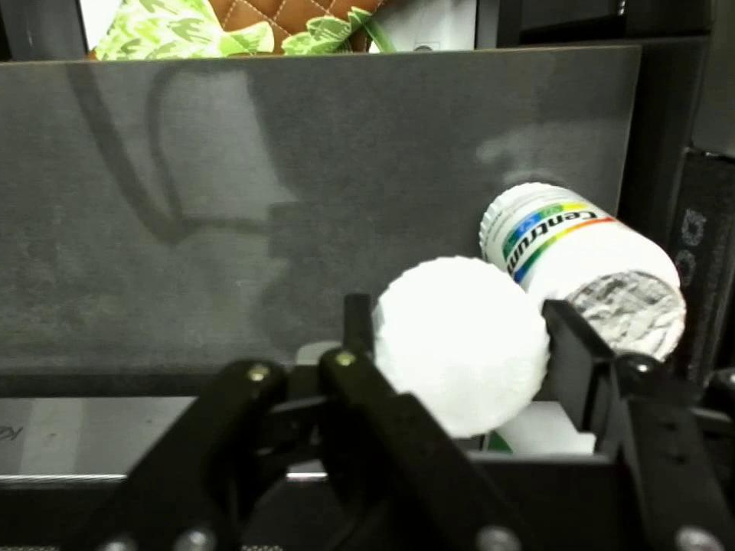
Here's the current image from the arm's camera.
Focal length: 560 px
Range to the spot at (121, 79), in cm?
24.8 cm or so.
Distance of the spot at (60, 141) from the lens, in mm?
Approximately 258 mm.
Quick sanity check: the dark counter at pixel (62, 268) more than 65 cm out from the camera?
No
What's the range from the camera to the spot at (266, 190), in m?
Looks like 0.267 m.
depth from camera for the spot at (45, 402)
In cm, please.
Estimated at 27.8 cm.
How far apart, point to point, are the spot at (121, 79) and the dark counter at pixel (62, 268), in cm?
That's roughly 10.0 cm.
